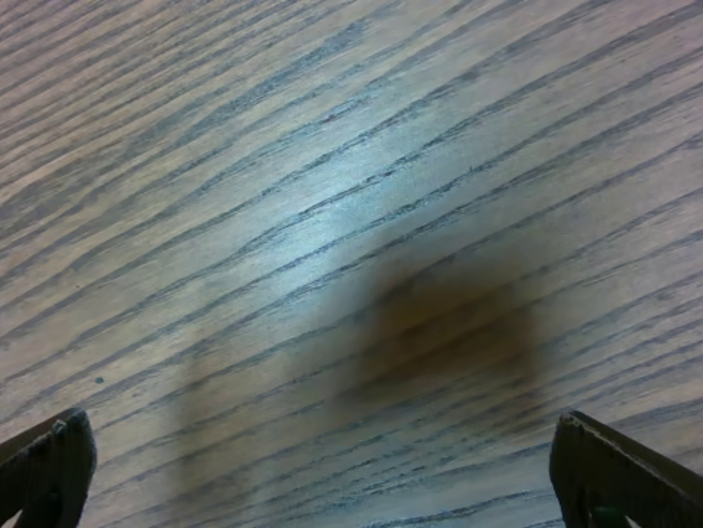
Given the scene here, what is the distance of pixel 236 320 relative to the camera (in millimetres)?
133

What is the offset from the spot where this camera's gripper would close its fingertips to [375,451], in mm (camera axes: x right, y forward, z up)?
(13, 35, -16)

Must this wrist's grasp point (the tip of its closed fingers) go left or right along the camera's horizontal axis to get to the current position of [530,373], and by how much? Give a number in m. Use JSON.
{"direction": "right", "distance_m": 0.053}

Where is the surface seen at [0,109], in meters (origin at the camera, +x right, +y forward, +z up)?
(-0.109, 0.139, 0.048)

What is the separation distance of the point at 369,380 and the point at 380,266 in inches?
1.23

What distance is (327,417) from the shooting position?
0.13 meters

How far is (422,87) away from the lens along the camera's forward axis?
0.418ft

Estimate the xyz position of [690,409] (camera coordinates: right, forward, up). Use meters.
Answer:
(0.084, 0.123, -0.036)

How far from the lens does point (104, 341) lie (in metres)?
0.14

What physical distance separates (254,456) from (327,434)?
22mm

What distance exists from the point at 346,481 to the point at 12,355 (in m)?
0.11

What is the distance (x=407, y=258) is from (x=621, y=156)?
0.06 meters

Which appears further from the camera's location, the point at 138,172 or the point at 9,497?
the point at 138,172

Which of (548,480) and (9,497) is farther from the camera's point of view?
(548,480)

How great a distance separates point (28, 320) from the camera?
139 millimetres

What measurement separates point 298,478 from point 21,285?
0.10 metres

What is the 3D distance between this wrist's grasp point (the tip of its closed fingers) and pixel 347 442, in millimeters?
39

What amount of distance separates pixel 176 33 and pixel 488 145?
9.4 cm

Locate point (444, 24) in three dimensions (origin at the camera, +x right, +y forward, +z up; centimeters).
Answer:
(2.4, 12.7, 6.3)

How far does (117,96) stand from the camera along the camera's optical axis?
0.14m

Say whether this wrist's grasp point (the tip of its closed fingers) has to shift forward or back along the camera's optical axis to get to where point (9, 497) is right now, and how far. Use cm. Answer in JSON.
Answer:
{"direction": "back", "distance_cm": 2.8}

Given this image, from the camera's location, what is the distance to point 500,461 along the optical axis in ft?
0.42

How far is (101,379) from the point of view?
0.449ft

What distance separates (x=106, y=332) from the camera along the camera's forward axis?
5.37 inches

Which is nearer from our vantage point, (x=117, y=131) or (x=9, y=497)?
(x=9, y=497)
